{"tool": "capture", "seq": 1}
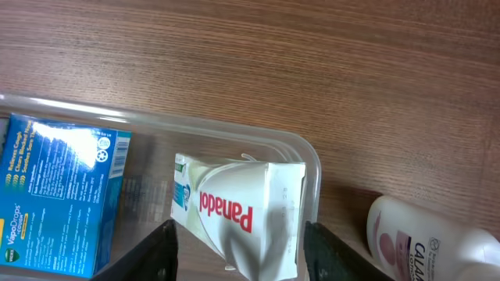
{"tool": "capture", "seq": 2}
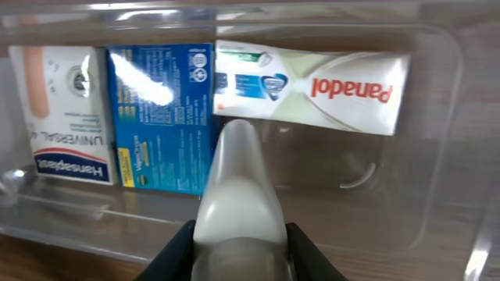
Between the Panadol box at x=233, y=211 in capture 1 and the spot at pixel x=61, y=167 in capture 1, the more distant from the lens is the spot at pixel x=61, y=167 in capture 1.
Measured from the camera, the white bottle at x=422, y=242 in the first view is 14 cm away.
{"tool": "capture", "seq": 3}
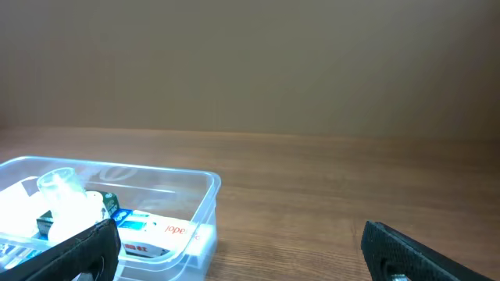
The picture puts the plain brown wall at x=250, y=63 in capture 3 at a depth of 58 cm.
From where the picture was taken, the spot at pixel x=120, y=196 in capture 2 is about 22 cm away.
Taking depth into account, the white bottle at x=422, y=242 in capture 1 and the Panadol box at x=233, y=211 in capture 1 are 11 cm apart.
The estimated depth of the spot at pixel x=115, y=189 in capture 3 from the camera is 36 cm.
